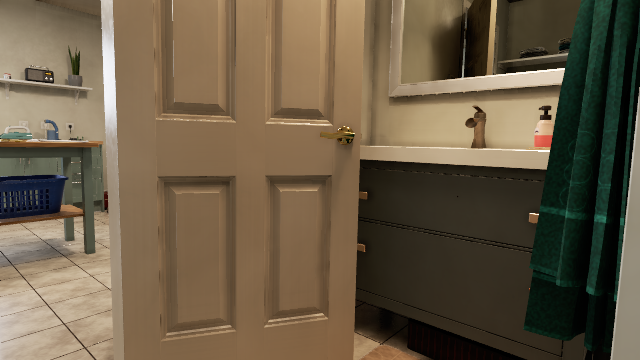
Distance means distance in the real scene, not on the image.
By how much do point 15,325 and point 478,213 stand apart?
2147mm

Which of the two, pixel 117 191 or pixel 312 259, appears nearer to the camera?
pixel 117 191

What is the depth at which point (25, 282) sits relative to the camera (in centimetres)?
228.2

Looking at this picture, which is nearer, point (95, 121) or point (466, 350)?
point (466, 350)

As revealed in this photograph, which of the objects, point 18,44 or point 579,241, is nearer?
point 579,241

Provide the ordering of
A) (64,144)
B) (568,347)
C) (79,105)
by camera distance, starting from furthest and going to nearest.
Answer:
(79,105) → (64,144) → (568,347)

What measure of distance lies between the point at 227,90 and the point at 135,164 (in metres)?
0.368

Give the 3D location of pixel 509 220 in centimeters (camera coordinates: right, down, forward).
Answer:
(65.6, 14.0, 128.1)

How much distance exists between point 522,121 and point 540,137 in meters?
0.235

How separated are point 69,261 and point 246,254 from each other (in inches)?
84.13

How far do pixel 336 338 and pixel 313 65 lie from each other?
3.322 ft

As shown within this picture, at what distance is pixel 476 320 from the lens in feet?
4.519

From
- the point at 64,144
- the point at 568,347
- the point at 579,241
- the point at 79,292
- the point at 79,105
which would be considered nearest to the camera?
the point at 579,241

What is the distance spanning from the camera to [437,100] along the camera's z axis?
6.283ft

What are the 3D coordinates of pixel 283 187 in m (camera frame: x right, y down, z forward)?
(-0.128, 0.026, 1.295)

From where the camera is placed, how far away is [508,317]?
1.303 meters

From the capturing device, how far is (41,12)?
4.260 meters

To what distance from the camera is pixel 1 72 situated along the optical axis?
13.263ft

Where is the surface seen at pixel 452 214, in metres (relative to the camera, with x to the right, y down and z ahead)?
(0.506, 0.132, 1.413)

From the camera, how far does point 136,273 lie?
3.834ft

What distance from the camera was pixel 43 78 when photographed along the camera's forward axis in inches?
165.46

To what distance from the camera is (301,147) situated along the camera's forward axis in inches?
50.88

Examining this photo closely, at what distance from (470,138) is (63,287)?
8.084 feet
